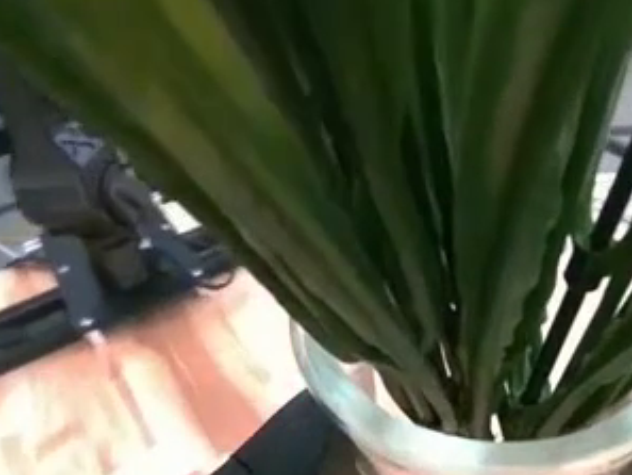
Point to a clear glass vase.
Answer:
[486, 467]

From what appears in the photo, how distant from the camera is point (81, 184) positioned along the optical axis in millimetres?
624

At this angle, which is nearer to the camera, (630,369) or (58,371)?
(630,369)

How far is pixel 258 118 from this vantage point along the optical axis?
0.06m

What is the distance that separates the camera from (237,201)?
0.199ft

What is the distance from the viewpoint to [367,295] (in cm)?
6.9

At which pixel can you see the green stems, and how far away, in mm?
[467, 145], 58 mm

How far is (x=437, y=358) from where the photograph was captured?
7.7cm

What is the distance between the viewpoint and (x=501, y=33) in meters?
0.05

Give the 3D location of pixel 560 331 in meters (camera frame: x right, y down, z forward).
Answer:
(0.027, 0.010, 0.073)

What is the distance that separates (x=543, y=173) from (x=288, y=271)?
0.03m

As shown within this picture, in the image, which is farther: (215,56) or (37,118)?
(37,118)

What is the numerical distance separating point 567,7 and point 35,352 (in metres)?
0.69

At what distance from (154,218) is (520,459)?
65.8 centimetres

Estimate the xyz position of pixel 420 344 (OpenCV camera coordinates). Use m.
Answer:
(0.012, 0.012, 0.075)

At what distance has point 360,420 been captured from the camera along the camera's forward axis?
76 mm

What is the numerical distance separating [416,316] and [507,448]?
0.055 feet

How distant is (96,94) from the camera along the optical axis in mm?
53
